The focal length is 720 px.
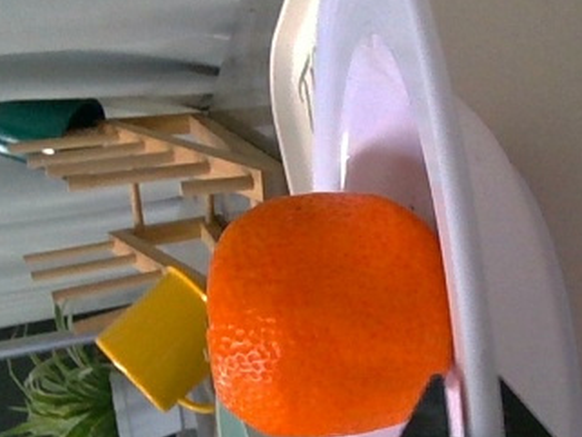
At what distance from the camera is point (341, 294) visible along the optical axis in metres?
0.149

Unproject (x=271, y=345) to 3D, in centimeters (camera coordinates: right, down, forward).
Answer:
(-0.4, 2.6, 15.1)

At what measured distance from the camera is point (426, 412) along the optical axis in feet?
0.287

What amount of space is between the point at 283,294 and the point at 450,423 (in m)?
0.069

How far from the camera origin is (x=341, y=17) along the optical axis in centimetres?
20.5

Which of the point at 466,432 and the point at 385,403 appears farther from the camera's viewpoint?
the point at 385,403

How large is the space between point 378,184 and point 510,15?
2.61 inches

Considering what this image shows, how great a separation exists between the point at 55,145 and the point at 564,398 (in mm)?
536

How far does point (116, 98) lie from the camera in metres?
0.669

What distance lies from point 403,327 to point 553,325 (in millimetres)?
31

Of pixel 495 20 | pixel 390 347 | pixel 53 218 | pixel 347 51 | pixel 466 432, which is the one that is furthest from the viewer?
pixel 53 218

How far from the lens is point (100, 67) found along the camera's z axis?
60.8cm

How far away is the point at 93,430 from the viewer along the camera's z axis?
164.5 cm

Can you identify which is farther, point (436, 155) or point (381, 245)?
point (381, 245)

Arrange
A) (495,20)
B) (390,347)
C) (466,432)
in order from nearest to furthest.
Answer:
(466,432) → (390,347) → (495,20)

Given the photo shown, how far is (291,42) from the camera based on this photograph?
0.346 m

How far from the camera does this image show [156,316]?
19.05 inches

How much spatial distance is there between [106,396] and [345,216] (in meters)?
1.615

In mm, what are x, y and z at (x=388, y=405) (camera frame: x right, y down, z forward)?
(21, 40, 151)

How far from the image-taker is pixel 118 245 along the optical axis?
66.9 centimetres

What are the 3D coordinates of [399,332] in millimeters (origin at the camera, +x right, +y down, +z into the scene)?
(22, 24, 147)

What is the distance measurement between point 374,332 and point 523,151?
0.061 meters

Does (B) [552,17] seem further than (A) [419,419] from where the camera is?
Yes
